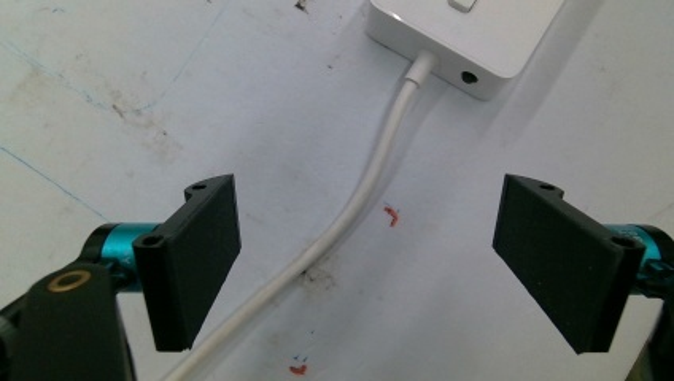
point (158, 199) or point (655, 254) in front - Point (655, 254)
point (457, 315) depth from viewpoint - 183 millimeters
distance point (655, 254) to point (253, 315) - 169 millimeters
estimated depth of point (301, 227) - 192 millimeters
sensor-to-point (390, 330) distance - 183 millimeters
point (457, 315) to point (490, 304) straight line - 19 millimeters
